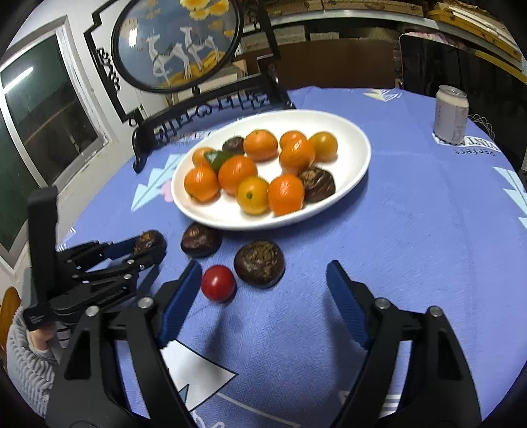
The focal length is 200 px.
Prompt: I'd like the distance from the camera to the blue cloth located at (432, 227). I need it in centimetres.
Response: 14.5

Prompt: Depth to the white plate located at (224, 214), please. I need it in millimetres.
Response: 218

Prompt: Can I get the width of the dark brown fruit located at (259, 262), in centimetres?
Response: 4.1

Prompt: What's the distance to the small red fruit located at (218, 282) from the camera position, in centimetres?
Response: 14.8

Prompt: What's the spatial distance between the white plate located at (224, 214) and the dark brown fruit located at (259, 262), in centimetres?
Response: 8.4

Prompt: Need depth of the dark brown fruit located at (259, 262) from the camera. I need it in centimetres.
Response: 15.2

